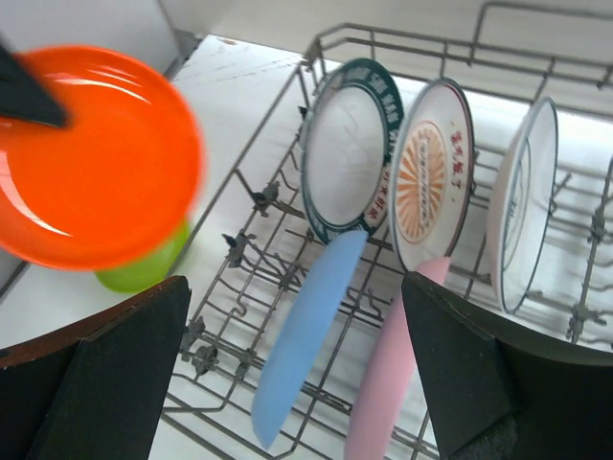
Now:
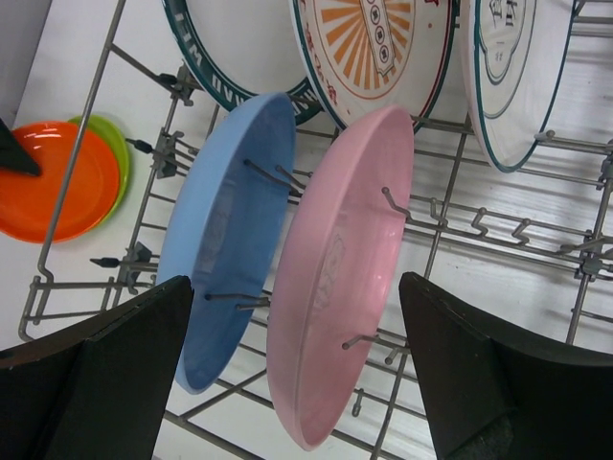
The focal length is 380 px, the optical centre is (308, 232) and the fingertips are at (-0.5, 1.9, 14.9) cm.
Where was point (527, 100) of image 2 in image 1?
[518, 266]
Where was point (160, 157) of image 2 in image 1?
[236, 252]
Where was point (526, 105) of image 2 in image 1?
[518, 269]
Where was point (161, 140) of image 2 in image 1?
[239, 239]
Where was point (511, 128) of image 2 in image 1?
[508, 283]
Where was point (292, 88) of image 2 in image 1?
[349, 222]
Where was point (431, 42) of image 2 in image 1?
[453, 211]
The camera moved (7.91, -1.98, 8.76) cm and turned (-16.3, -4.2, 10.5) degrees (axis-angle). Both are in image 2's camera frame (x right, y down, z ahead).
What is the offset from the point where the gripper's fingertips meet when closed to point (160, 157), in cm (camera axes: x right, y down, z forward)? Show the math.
Match in image 1: (236, 252)
Lens distortion: small
Without the rotation = (236, 252) rotated by (16.3, 4.2, -10.5) degrees = (258, 154)
Parallax in x = 258 - 160 = 98 px
Pixels from centre = 258 - 308 = -50 px
Depth = (focal length * move right - pixels from centre * move ahead) / parallax = (380 * 7.91 - (-50) * 8.76) / 98 = (3005.8 - (-438)) / 98 = 3443.8 / 98 = 35.1 cm
Right of the camera = (x - centre x) * depth / focal length = (160 - 308) * 35.1 / 380 = -13.7 cm
Down from the camera = (y - centre y) * depth / focal length = (157 - 232) * 35.1 / 380 = -6.9 cm
From the fingertips = (right, down, depth) - fingertips = (-13.7, -6.9, 35.1) - (-0.5, 1.9, 14.9) = (-13.2, -8.8, 20.2) cm
Between the fingers? no
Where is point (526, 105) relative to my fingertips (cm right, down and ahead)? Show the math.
Match in image 1: (518, 269)
Lens distortion: small
Without the rotation = (518, 269) rotated by (16.3, 4.2, -10.5) degrees = (556, 115)
Parallax in x = 556 - 526 = 30 px
Pixels from centre = 556 - 308 = 248 px
Depth = (focal length * move right - pixels from centre * move ahead) / parallax = (380 * 7.91 - 248 * 8.76) / 30 = (3005.8 - 2172.48) / 30 = 833.32 / 30 = 27.8 cm
Right of the camera ~ 16.2 cm
Down from the camera ~ -9.4 cm
From the fingertips = (right, down, depth) - fingertips = (16.2, -9.4, 27.8) - (-0.5, 1.9, 14.9) = (16.7, -11.3, 12.9) cm
Between the fingers? no
